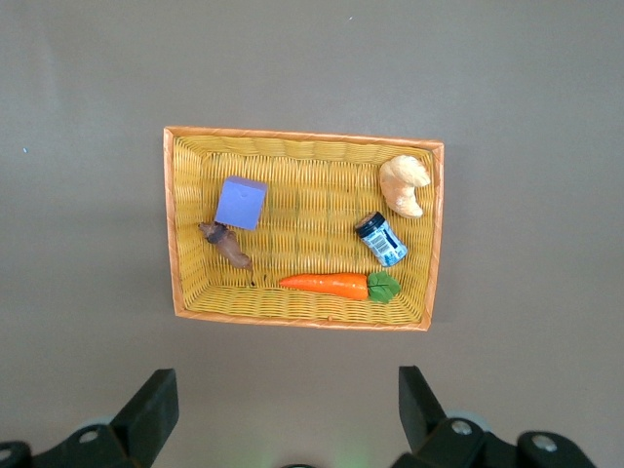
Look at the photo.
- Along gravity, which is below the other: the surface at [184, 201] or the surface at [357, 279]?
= surface at [357, 279]
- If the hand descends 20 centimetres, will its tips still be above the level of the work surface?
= yep
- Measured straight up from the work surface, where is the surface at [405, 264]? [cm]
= 2.2
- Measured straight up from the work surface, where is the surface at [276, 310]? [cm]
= 4.1
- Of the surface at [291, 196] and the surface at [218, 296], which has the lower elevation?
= surface at [291, 196]
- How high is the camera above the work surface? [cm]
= 59.9
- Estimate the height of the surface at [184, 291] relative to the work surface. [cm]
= 5.6
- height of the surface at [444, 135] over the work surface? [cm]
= 0.0
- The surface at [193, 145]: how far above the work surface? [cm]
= 3.9
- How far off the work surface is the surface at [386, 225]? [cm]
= 3.9
